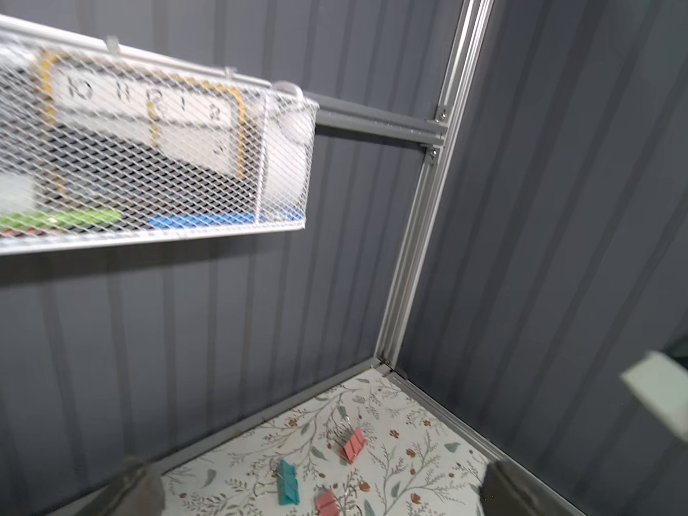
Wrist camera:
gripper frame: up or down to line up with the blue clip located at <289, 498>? down
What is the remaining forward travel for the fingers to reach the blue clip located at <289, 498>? 21.9 cm
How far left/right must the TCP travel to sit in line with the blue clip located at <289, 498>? left by 3.7 cm
